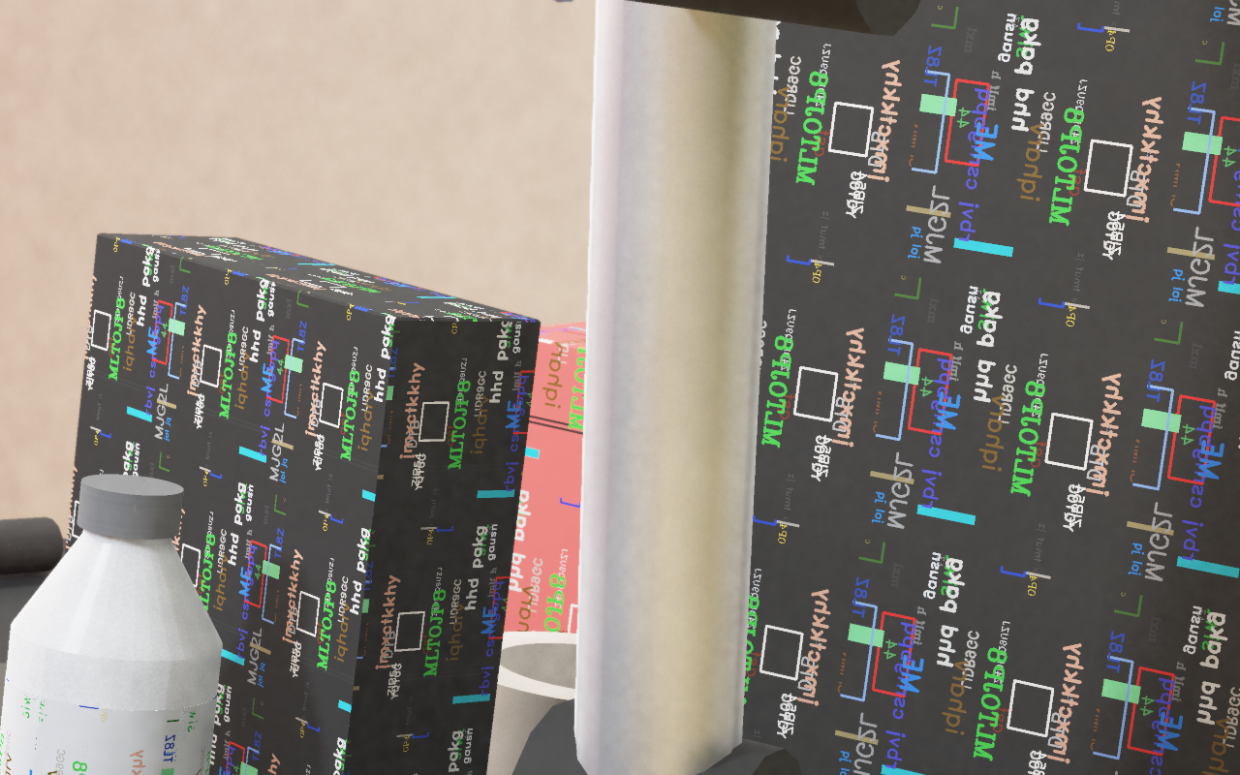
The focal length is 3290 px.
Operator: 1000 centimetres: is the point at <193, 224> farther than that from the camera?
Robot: No.
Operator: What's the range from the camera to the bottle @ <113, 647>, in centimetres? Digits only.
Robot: 94.4
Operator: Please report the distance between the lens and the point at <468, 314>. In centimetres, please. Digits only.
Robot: 99.6
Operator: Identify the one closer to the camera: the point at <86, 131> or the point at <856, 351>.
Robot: point at <856, 351>
